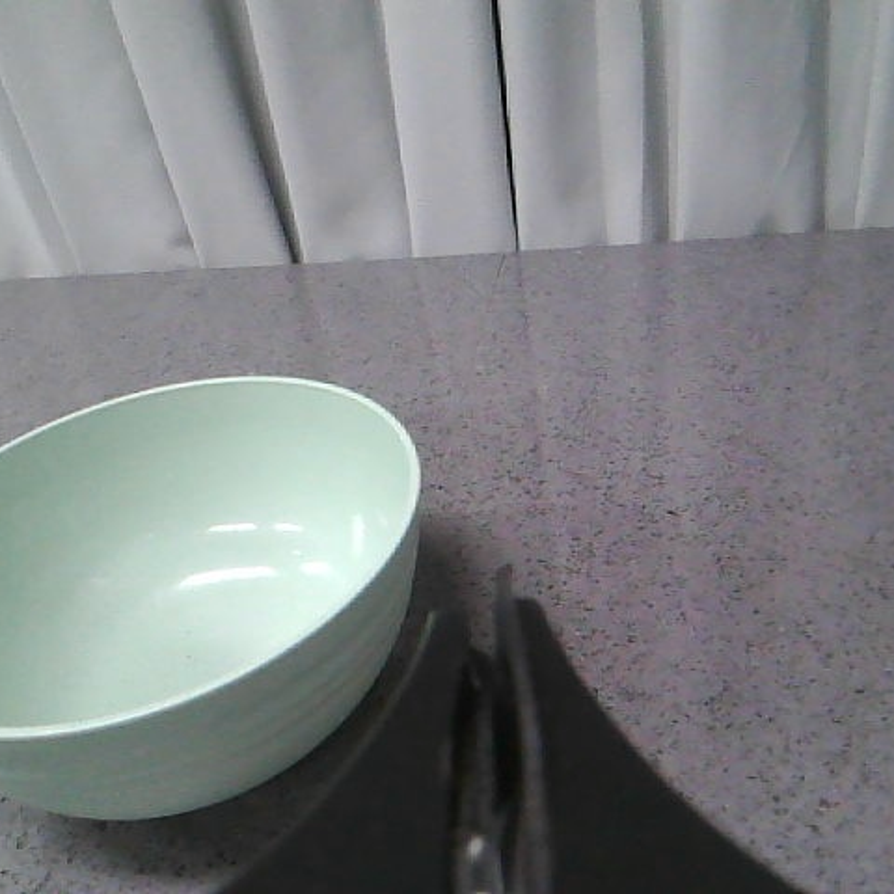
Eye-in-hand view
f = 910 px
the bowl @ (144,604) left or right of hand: Left.
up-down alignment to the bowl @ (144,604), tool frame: Down 14.8 centimetres.
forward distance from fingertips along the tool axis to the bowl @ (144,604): 25.8 centimetres.
